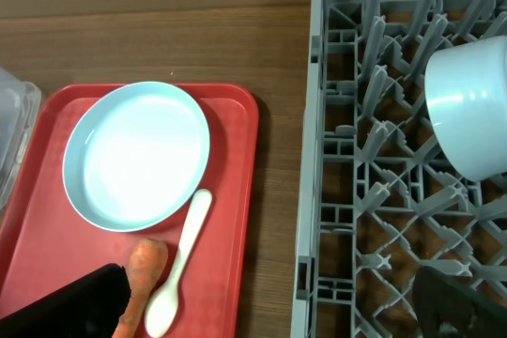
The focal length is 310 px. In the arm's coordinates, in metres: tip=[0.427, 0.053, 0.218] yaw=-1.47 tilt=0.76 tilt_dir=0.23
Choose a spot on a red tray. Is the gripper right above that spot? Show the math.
Red tray: at (51, 248)
Where the gripper would land: (290, 274)
Gap right in the picture ≈ -0.287 m
Gap up in the picture ≈ 0.023 m
Picture right, in the arm's axes = (cos(yaw), sin(yaw)) = (cos(-1.47), sin(-1.47)) = (0.101, -0.995)
Picture up, in the arm's axes = (-sin(yaw), cos(yaw)) = (0.995, 0.101)
Move = gap right × picture right + gap up × picture up = -0.287 × (0.101, -0.995) + 0.023 × (0.995, 0.101) = (-0.006, 0.288) m
Goal = tip + move = (0.427, 0.053) + (-0.006, 0.288) = (0.421, 0.341) m
Length of the move = √((-0.006)² + 0.288²) = 0.288 m
Lined up (within 0.02 m)? 0.288 ≥ 0.02, so no
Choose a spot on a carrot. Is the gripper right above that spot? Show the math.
Carrot: at (146, 262)
Where the gripper would land: (290, 274)
Gap right in the picture ≈ -0.143 m
Gap up in the picture ≈ 0.008 m
Picture right, in the arm's axes = (cos(yaw), sin(yaw)) = (cos(-1.47), sin(-1.47)) = (0.101, -0.995)
Picture up, in the arm's axes = (-sin(yaw), cos(yaw)) = (0.995, 0.101)
Move = gap right × picture right + gap up × picture up = -0.143 × (0.101, -0.995) + 0.008 × (0.995, 0.101) = (-0.006, 0.143) m
Goal = tip + move = (0.427, 0.053) + (-0.006, 0.143) = (0.421, 0.196) m
Length of the move = √((-0.006)² + 0.143²) = 0.143 m
Lined up (within 0.02 m)? 0.143 ≥ 0.02, so no
